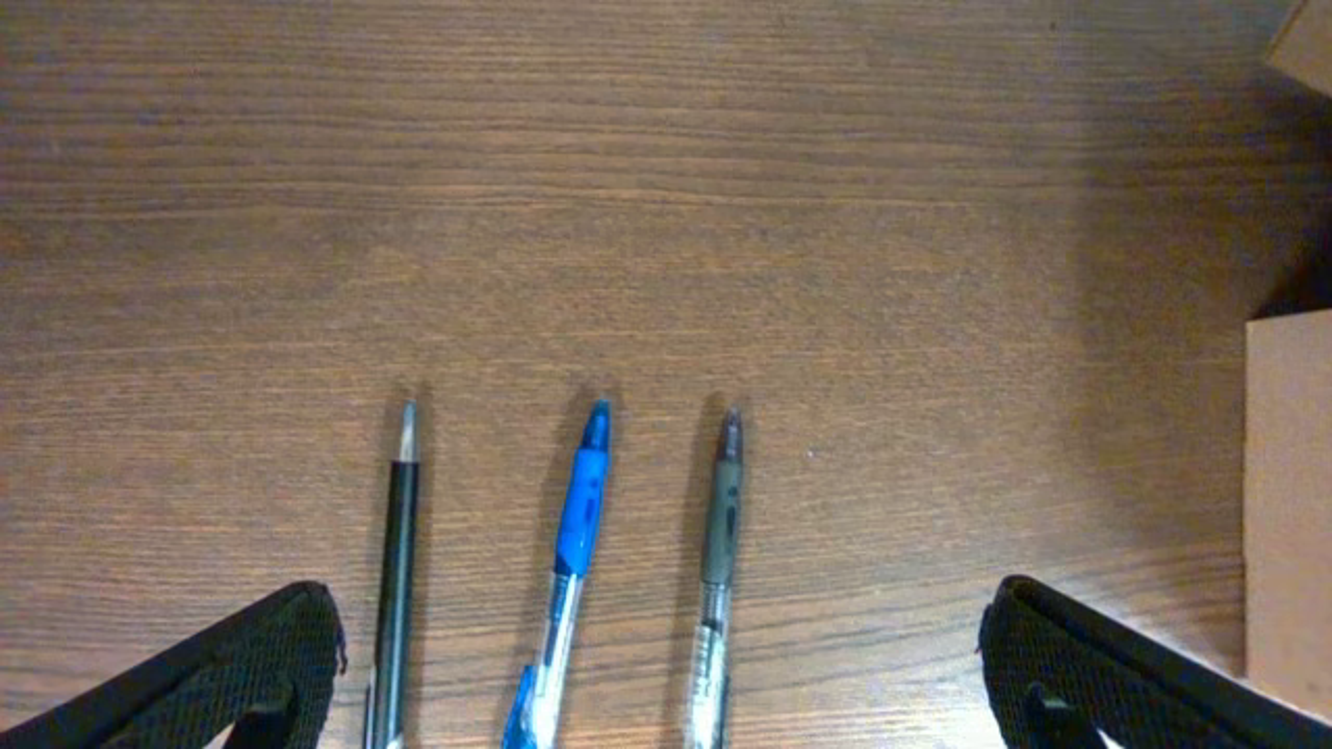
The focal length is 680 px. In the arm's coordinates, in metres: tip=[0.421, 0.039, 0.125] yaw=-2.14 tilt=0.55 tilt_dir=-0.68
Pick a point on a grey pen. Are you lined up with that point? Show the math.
Grey pen: at (710, 685)
Spot straight below the gripper: (637, 510)
Error right in the picture ~ 0.024 m
Error up in the picture ~ -0.057 m
Picture right, in the arm's axes = (cos(yaw), sin(yaw)) = (cos(-2.14), sin(-2.14)) = (-0.539, -0.842)
Picture up, in the arm's axes = (-sin(yaw), cos(yaw)) = (0.842, -0.539)
Move = error right * picture right + error up * picture up = 0.024 * (-0.539, -0.842) + (-0.057) * (0.842, -0.539) = (-0.061, 0.011) m
Goal = tip + move = (0.421, 0.039) + (-0.061, 0.011) = (0.360, 0.050) m
Distance to move = sqrt((-0.061)**2 + 0.011**2) = 0.062 m
Lined up (within 0.02 m)? 0.062 >= 0.02, so no
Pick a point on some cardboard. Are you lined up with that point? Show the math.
Cardboard: at (1287, 429)
Spot straight below the gripper: (637, 510)
Error right in the picture ~ 0.226 m
Error up in the picture ~ 0.028 m
Picture right, in the arm's axes = (cos(yaw), sin(yaw)) = (cos(-2.14), sin(-2.14)) = (-0.539, -0.842)
Picture up, in the arm's axes = (-sin(yaw), cos(yaw)) = (0.842, -0.539)
Move = error right * picture right + error up * picture up = 0.226 * (-0.539, -0.842) + 0.028 * (0.842, -0.539) = (-0.098, -0.205) m
Goal = tip + move = (0.421, 0.039) + (-0.098, -0.205) = (0.323, -0.166) m
Distance to move = sqrt((-0.098)**2 + (-0.205)**2) = 0.227 m
Lined up (within 0.02 m)? 0.227 >= 0.02, so no
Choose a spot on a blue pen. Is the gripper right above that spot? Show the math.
Blue pen: at (533, 716)
Spot straight below the gripper: (637, 510)
Error right in the picture ~ -0.033 m
Error up in the picture ~ -0.066 m
Picture right, in the arm's axes = (cos(yaw), sin(yaw)) = (cos(-2.14), sin(-2.14)) = (-0.539, -0.842)
Picture up, in the arm's axes = (-sin(yaw), cos(yaw)) = (0.842, -0.539)
Move = error right * picture right + error up * picture up = -0.033 * (-0.539, -0.842) + (-0.066) * (0.842, -0.539) = (-0.038, 0.063) m
Goal = tip + move = (0.421, 0.039) + (-0.038, 0.063) = (0.383, 0.102) m
Distance to move = sqrt((-0.038)**2 + 0.063**2) = 0.074 m
Lined up (within 0.02 m)? 0.074 >= 0.02, so no
